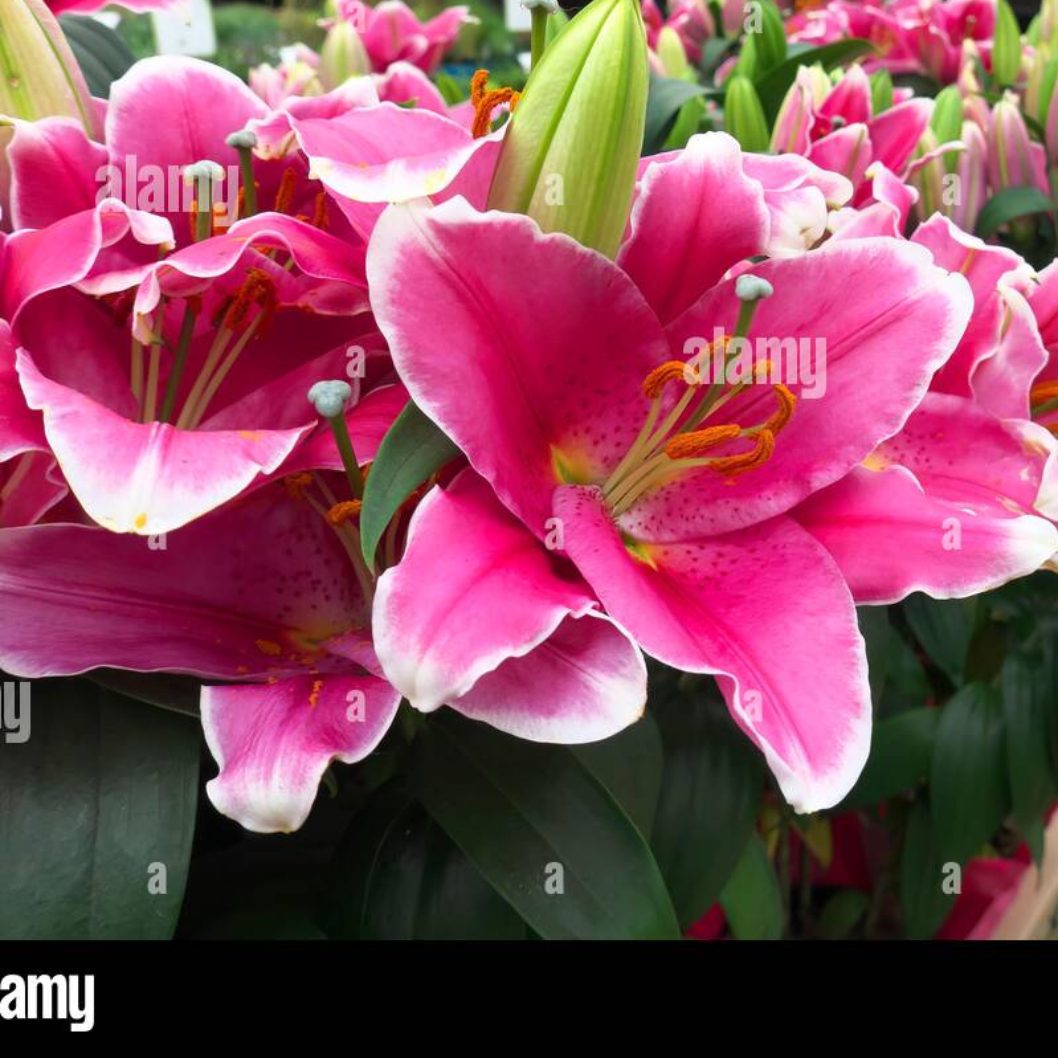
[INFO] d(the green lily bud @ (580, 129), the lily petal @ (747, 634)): 0.150 metres.
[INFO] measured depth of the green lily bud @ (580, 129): 0.458 metres.
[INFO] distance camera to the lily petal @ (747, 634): 0.462 metres.
